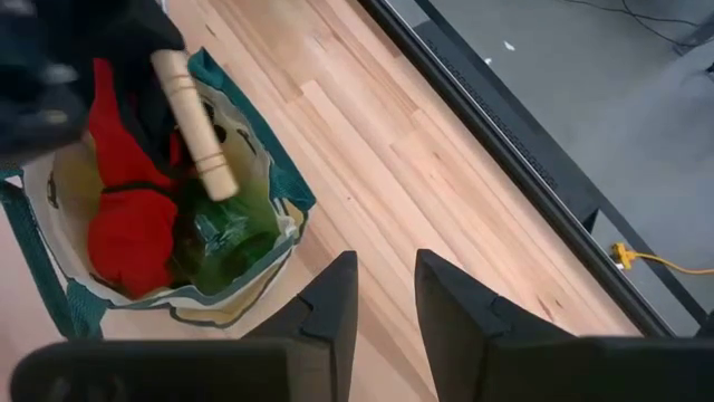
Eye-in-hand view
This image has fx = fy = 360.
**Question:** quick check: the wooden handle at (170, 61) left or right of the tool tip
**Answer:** Left.

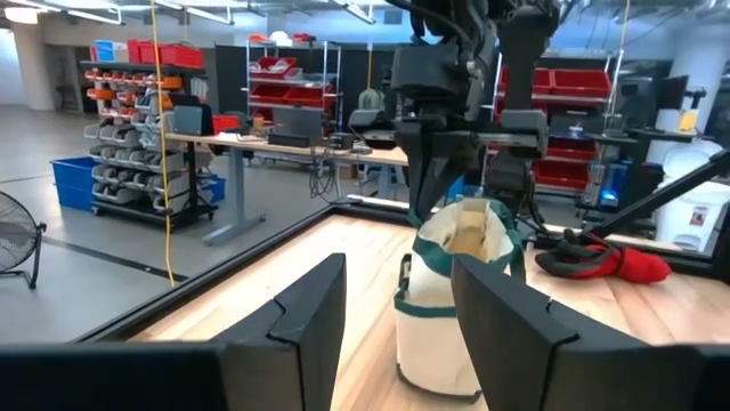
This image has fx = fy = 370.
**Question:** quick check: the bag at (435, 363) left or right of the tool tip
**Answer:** Right.

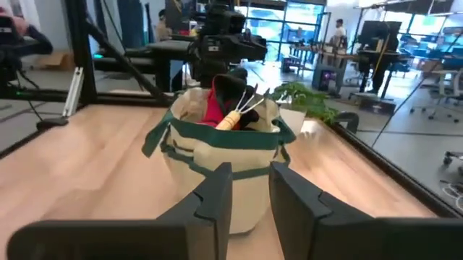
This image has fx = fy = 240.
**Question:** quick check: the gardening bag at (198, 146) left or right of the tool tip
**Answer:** Left.

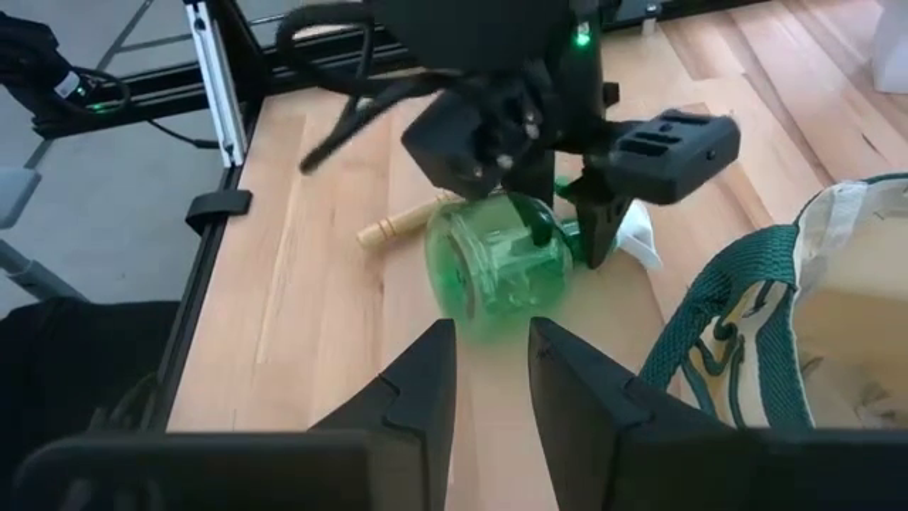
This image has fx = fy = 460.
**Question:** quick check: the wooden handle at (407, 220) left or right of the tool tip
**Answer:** Left.

